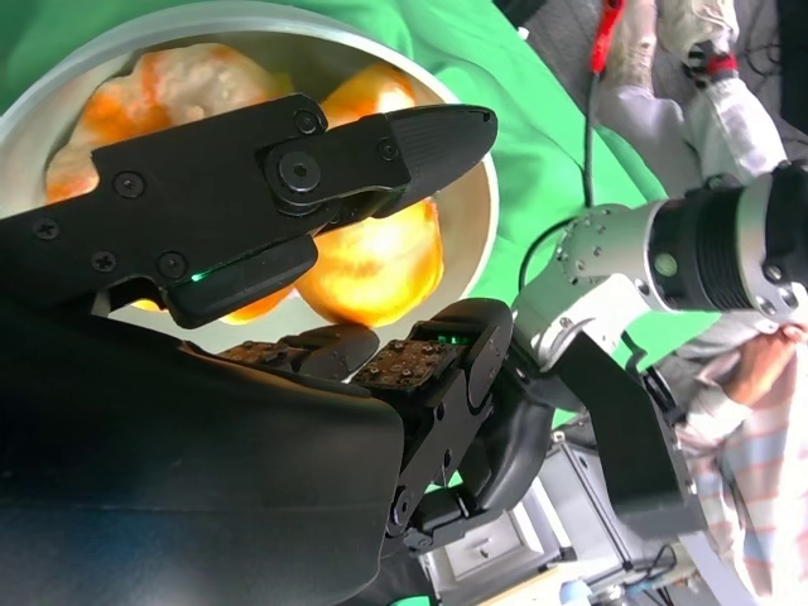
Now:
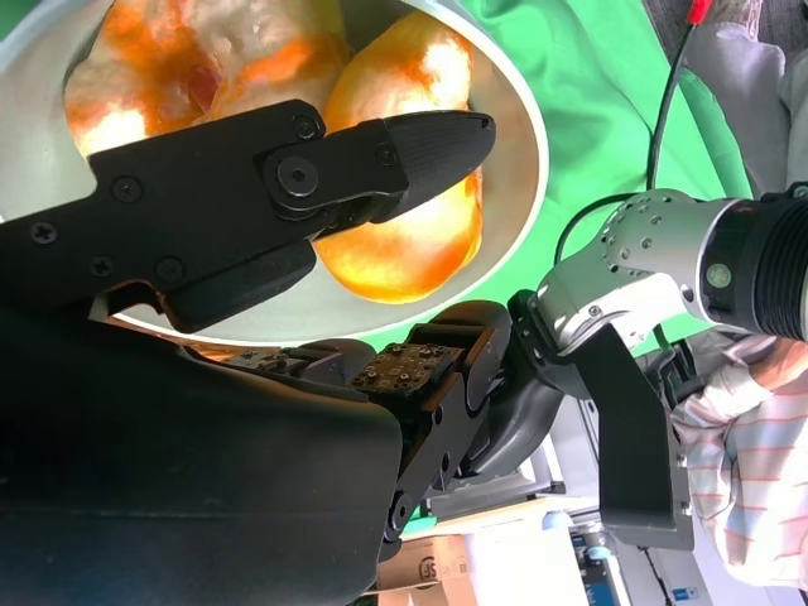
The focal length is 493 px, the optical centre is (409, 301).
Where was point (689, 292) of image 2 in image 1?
[644, 286]
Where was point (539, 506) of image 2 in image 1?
[553, 578]
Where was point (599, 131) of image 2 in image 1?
[535, 169]
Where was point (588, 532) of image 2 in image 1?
[610, 599]
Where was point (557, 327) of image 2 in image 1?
[534, 345]
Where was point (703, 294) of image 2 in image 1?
[657, 285]
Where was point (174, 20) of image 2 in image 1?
[149, 100]
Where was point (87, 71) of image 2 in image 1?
[68, 153]
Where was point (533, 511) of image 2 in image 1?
[547, 586]
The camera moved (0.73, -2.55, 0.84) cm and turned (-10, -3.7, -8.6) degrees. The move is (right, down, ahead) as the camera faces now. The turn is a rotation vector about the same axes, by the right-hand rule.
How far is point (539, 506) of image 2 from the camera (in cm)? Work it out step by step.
Match in image 1: (553, 578)
Lens distortion: small
With the camera's turn undone = (553, 578) rotated by (10, 3.7, 8.6) degrees = (541, 497)
Parallax in y = 497 - 506 = -9 px, too small to triangulate
Estimated depth ≈ 188.1 cm
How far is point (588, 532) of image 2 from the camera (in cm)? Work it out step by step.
Match in image 1: (610, 599)
Lens distortion: small
With the camera's turn undone = (610, 599) rotated by (10, 3.7, 8.6) degrees = (590, 524)
Parallax in y = 524 - 532 = -8 px, too small to triangulate
Estimated depth ≈ 227.3 cm
